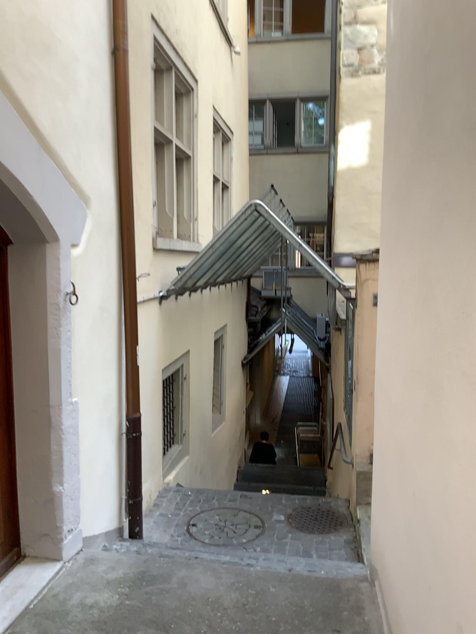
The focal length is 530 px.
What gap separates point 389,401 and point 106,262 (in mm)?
2007

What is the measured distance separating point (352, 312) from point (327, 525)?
1862mm

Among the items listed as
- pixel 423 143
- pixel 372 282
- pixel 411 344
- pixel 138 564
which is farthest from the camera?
pixel 372 282

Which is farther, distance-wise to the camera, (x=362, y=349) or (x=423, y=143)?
(x=362, y=349)

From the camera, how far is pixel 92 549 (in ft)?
10.6

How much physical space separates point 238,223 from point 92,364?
2140mm

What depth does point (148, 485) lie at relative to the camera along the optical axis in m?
4.66

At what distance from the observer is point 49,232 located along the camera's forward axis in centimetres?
271

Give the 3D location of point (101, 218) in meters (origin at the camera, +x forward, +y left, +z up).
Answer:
(3.41, 0.89, 0.63)

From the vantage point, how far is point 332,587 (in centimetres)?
287

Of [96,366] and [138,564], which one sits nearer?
[138,564]

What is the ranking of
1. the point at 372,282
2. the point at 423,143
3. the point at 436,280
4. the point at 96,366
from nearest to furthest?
the point at 436,280 → the point at 423,143 → the point at 96,366 → the point at 372,282

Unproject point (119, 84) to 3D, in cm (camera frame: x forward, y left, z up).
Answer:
(356, 81, 156)

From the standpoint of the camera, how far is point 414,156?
2.01 meters

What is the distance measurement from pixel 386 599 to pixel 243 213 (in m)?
3.39

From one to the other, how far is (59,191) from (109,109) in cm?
103

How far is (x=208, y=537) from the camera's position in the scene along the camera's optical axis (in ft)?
13.5

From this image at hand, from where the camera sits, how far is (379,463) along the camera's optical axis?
2658mm

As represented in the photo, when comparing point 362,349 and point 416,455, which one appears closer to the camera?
point 416,455

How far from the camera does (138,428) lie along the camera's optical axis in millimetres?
3951

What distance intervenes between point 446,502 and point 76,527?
8.00 feet

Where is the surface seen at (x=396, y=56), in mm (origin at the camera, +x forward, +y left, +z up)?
(2408, -720, 1180)

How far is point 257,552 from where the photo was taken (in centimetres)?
353
